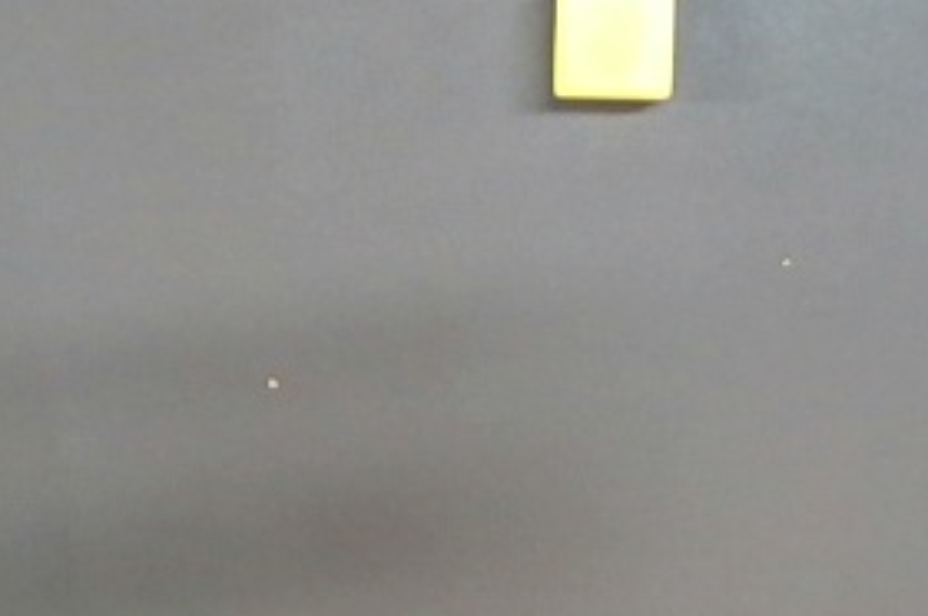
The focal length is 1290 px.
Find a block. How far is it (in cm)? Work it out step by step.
Location: (614, 38)
Opposite edges: (551, 41), (677, 41)
Size in the image = 677 - 551 = 126 px
Actual size ≈ 5.2 cm
Depth = focal length × actual size / size in the image = 1290 × 5.2 / 126 = 53.2 cm
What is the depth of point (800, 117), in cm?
58.0
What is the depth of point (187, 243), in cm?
59.6
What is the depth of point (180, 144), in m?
0.588
